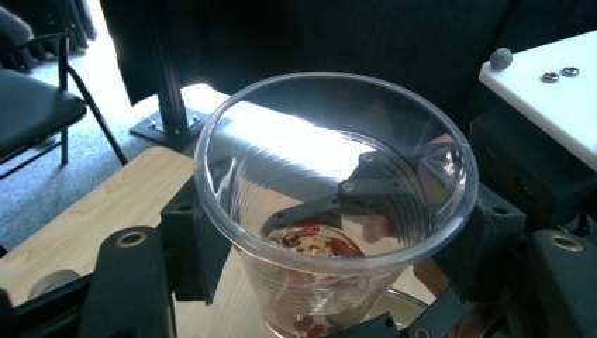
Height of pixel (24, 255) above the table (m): 0.000
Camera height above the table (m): 0.352
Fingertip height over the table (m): 0.270
